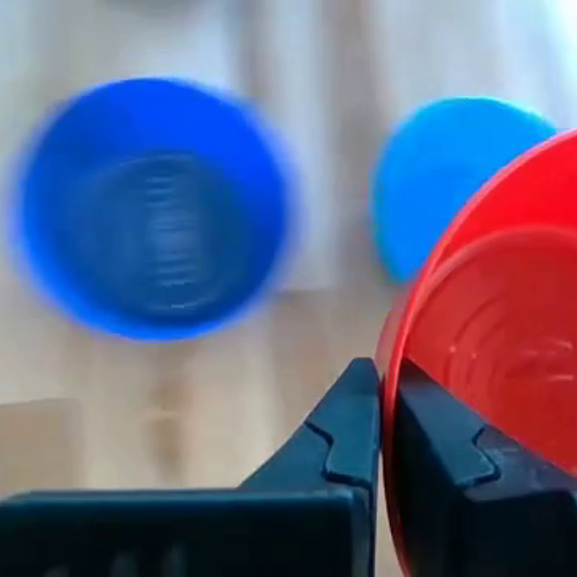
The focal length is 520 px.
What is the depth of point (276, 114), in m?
0.292
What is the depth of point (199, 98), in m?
0.234
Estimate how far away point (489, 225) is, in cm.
13.2
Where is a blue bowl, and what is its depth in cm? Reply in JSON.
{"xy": [153, 210], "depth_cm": 26.3}
